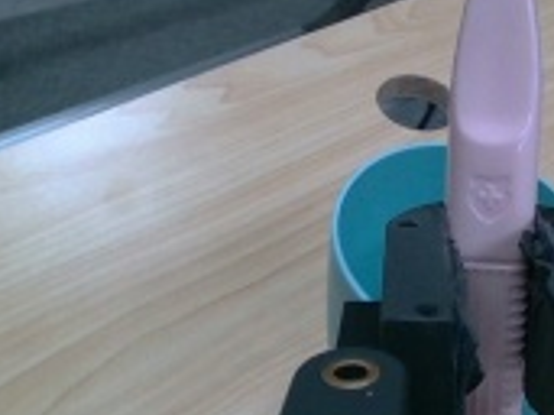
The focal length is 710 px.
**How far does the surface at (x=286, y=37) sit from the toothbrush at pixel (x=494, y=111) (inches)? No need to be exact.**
About 61 inches.

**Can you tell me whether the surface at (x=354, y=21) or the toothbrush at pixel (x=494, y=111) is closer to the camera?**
Pretty sure it's the toothbrush at pixel (x=494, y=111).

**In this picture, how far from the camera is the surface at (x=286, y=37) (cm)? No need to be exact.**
Roughly 161 centimetres.

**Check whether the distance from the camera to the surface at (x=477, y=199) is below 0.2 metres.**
Yes.

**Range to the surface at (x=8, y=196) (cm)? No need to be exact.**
Close to 36 centimetres.

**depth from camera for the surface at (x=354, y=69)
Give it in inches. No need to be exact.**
That's 17 inches.

